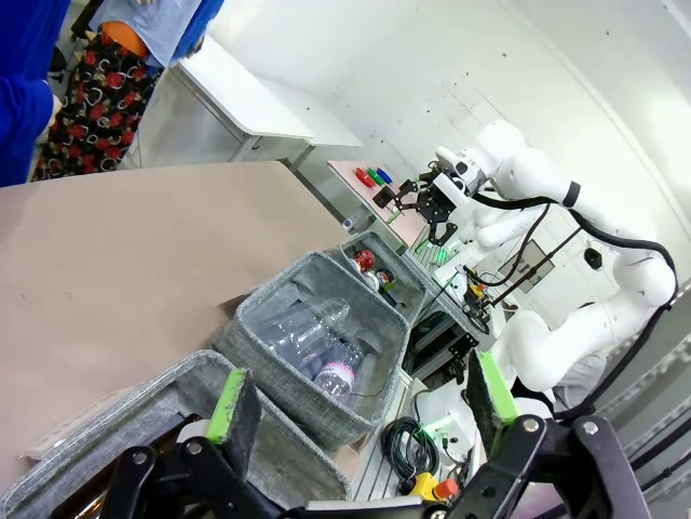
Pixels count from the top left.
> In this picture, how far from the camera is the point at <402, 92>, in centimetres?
~305.0 centimetres
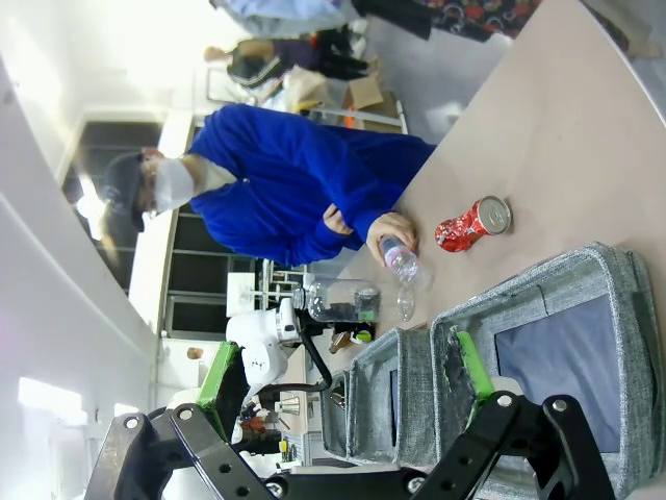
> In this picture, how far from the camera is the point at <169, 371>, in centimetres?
~549.7 centimetres
